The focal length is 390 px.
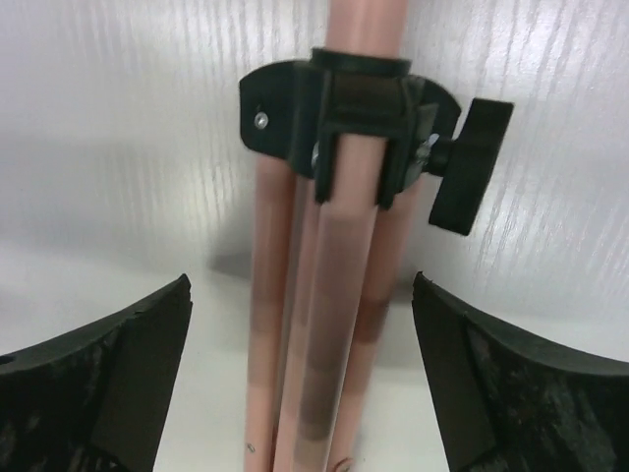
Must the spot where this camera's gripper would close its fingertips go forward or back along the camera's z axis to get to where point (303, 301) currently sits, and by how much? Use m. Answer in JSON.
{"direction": "back", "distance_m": 0.028}

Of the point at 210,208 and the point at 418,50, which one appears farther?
the point at 210,208

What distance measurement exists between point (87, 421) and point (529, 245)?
145 millimetres

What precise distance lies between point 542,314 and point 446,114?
0.095 metres

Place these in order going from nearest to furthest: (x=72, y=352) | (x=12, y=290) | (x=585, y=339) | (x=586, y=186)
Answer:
(x=72, y=352) < (x=586, y=186) < (x=585, y=339) < (x=12, y=290)

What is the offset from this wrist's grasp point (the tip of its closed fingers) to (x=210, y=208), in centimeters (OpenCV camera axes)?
(-3.6, -3.1, 0.3)

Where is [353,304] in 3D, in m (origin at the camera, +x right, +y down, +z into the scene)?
(0.010, 0.018, 0.107)

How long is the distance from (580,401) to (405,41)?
0.106 meters

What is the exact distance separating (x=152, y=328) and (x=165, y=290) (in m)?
0.021

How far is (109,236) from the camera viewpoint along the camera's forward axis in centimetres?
16.5

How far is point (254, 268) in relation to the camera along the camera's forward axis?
13.5cm

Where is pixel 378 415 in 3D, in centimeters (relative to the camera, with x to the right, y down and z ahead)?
(3.0, 8.6, 18.7)

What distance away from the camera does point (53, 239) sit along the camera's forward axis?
6.67 inches

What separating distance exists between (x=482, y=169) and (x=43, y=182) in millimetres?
166

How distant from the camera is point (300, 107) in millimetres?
89

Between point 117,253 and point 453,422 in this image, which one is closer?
point 453,422

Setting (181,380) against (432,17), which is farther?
(181,380)

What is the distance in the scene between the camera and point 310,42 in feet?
0.401

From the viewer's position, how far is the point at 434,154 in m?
0.098

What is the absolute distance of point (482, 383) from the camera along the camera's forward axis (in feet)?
0.287

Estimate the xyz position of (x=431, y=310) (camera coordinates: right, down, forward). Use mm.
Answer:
(37, 23, 125)

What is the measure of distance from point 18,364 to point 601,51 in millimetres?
167

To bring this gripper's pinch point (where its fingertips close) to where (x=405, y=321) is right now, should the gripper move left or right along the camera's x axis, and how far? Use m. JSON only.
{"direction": "right", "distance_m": 0.043}

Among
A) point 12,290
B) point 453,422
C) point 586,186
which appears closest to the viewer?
point 453,422

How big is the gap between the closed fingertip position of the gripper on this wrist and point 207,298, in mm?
48

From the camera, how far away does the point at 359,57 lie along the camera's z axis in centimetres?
8.5

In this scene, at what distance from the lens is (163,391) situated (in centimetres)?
12.1
